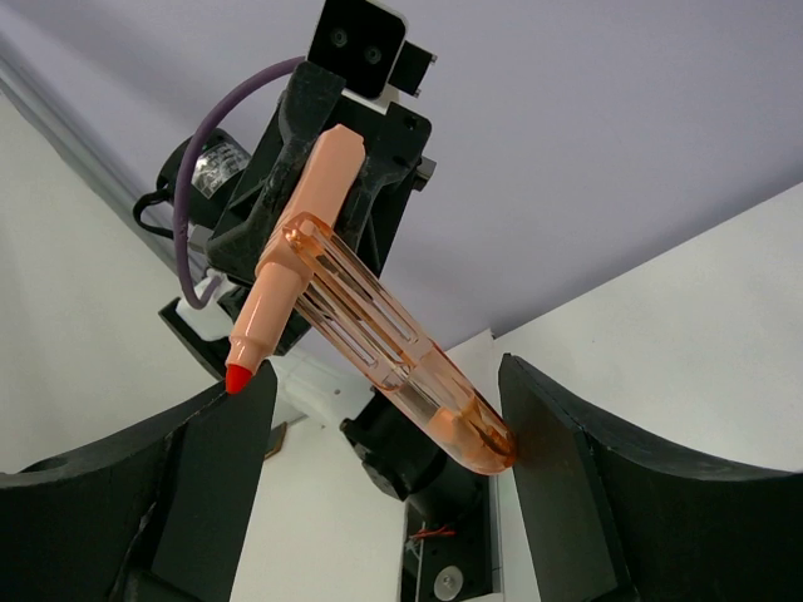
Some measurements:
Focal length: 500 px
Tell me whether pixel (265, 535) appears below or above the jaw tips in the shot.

Pixel (265, 535) appears below the jaw tips in the shot.

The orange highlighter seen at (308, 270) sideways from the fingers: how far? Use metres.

The sideways correction needed to align the end effector with the orange highlighter seen at (308, 270) is 0.017 m left.

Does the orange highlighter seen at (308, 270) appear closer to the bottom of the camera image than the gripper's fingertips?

No.

